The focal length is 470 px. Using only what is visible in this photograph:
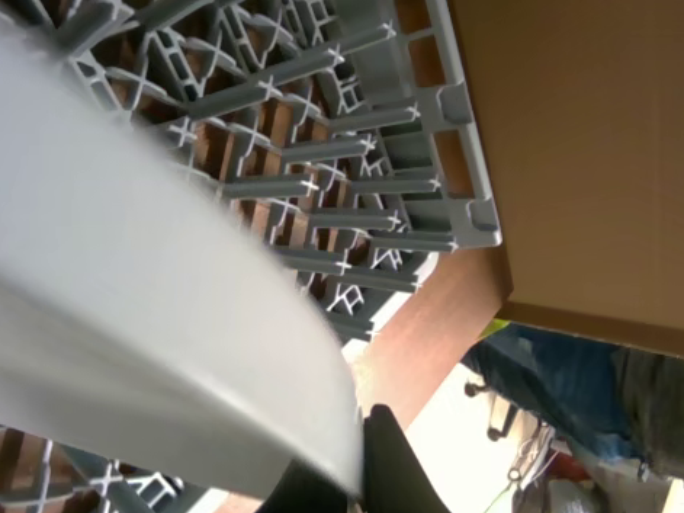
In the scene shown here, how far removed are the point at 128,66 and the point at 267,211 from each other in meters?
0.128

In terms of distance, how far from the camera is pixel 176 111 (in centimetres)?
28.5

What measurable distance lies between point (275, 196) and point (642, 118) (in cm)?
37.2

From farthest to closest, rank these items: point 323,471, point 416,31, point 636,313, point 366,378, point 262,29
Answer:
point 636,313 → point 366,378 → point 416,31 → point 262,29 → point 323,471

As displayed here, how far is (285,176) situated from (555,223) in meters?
0.403

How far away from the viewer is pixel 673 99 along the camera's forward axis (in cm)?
41.6

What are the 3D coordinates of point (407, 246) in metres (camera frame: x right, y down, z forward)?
(0.058, -0.009, 0.417)

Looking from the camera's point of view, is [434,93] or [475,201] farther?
[475,201]

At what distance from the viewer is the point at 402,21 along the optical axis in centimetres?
34.3

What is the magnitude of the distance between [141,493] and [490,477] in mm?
2256

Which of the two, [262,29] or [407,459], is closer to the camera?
[407,459]

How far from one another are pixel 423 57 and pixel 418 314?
26.3cm

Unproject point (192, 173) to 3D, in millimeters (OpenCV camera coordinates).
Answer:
(-91, -50, 286)

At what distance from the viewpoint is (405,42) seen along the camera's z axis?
1.133ft

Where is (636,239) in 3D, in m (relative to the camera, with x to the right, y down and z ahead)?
(0.322, -0.019, 0.508)

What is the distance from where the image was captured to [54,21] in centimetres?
23.3

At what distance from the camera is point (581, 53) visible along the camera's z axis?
1.445 feet

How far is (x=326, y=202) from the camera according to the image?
38.7 centimetres

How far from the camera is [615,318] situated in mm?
586

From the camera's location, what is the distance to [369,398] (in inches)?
18.08

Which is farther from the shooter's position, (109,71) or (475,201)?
(475,201)

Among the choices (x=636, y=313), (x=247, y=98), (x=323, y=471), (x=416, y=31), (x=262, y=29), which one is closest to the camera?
(x=323, y=471)

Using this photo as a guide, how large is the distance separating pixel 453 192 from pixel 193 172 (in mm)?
226
